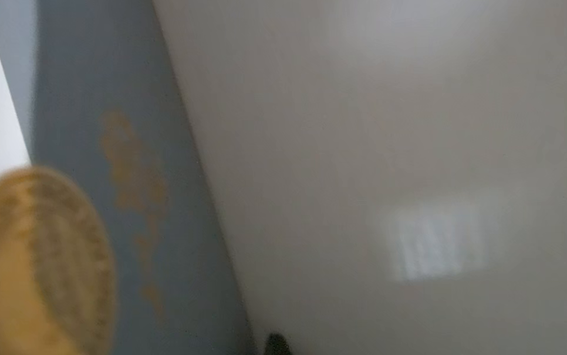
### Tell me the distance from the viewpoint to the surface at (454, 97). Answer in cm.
6.7

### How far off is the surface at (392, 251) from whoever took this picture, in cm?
8.1

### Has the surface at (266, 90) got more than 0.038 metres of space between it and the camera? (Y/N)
Y

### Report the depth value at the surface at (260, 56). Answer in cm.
8.4

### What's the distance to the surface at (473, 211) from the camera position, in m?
0.071

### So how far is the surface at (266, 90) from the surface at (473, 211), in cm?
4.3

